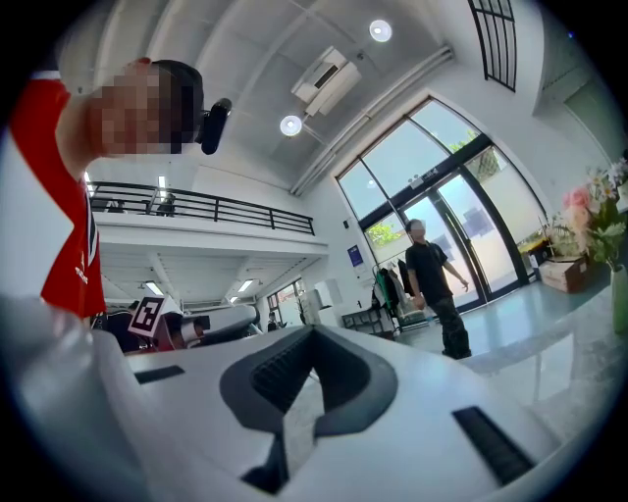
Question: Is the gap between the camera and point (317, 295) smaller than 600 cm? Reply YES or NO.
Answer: YES

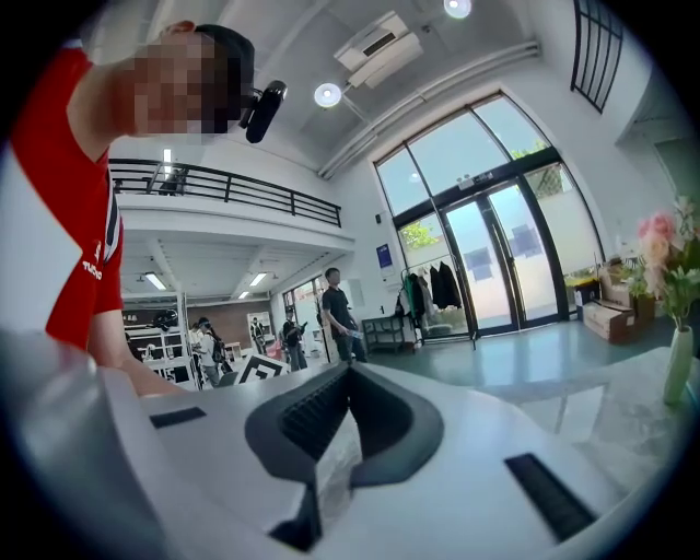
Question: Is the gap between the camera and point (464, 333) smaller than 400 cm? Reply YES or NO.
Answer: YES

